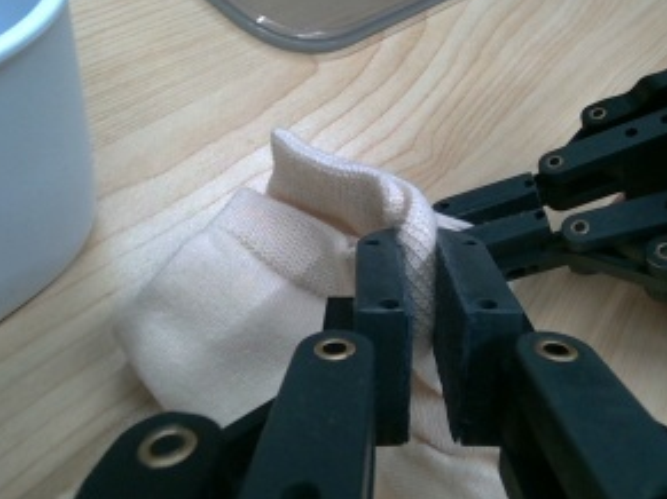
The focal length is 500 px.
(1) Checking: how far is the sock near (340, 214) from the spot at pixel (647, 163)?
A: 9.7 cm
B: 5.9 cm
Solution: A
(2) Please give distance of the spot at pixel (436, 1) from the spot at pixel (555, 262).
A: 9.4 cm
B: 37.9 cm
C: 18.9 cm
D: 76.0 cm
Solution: C
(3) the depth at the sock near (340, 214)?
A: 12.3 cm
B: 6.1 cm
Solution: A
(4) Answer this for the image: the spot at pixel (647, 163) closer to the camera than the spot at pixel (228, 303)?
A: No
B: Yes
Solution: A
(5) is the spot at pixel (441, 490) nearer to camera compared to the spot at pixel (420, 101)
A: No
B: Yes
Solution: B
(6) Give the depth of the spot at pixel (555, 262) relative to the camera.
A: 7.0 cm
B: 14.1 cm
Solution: B
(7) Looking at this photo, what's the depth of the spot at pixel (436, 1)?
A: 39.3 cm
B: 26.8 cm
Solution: B
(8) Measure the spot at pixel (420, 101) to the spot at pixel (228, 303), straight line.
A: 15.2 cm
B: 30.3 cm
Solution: A
